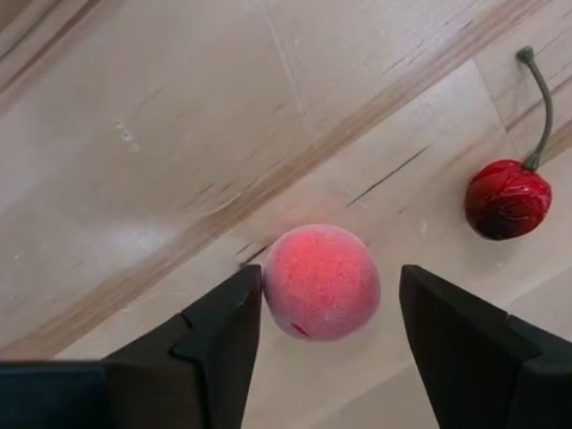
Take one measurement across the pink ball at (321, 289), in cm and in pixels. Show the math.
True span ≈ 3.1 cm
Endpoints: (321, 225), (321, 340)
Span in pixels = 340 − 225 = 115 px
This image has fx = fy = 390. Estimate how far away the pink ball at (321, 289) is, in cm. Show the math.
Depth = focal length × true span ÷ span in pixels = 390 × 3.1 ÷ 115 = 10.5 cm
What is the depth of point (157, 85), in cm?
10.1
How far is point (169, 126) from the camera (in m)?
0.105
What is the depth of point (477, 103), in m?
0.114
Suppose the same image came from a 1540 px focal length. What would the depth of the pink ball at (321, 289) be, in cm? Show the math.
Depth = focal length × true span ÷ span in pixels = 1540 × 3.1 ÷ 115 = 41.5 cm
